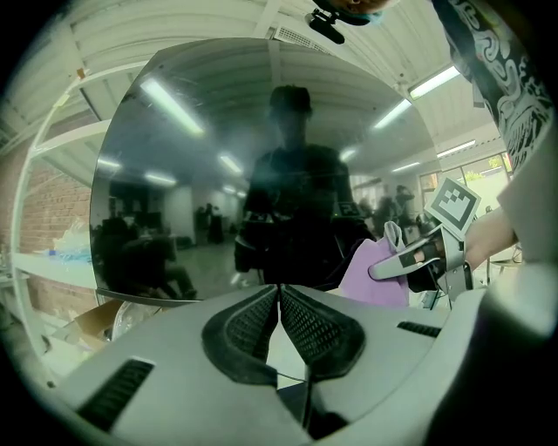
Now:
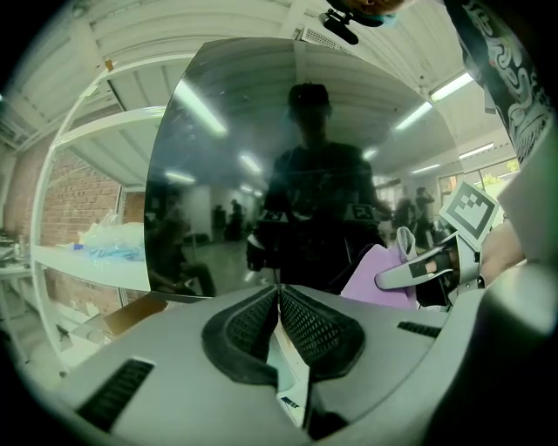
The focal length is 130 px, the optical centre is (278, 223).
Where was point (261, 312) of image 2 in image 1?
on the gripper
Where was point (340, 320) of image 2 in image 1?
on the gripper
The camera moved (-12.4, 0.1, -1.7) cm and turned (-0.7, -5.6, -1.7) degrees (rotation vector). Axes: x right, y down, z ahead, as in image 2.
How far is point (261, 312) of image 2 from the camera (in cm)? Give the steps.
Match in image 1: it moves with the camera, so can't triangulate
Depth by eye ≈ 8.4 cm
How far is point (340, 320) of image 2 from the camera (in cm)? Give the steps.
Match in image 1: it moves with the camera, so can't triangulate
Depth by eye ≈ 5.4 cm
